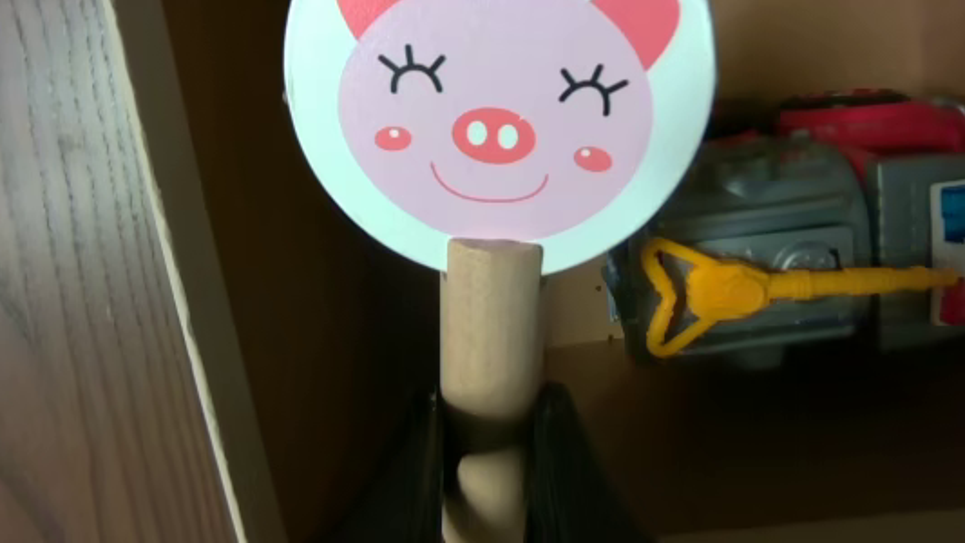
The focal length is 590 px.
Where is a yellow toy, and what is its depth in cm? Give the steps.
Pixel: (734, 290)
Edge pixels: (661, 297), (955, 272)
Apparent span = √((955 − 661)² + (297 − 272)²) = 295 px
Real span ≈ 6.1 cm
Distance = focal length × real span ÷ apparent span = 590 × 6.1 ÷ 295 = 12.2 cm
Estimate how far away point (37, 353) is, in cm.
20.5
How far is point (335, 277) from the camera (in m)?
0.15
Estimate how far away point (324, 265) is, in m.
0.15
